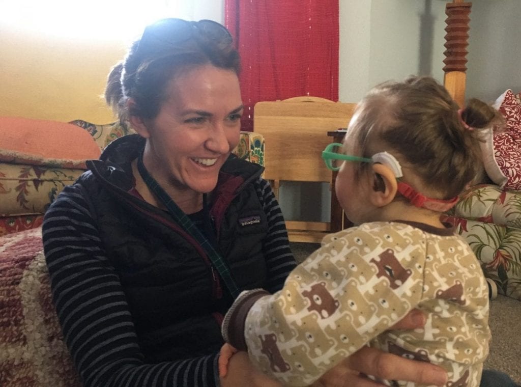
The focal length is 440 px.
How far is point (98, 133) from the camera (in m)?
1.689
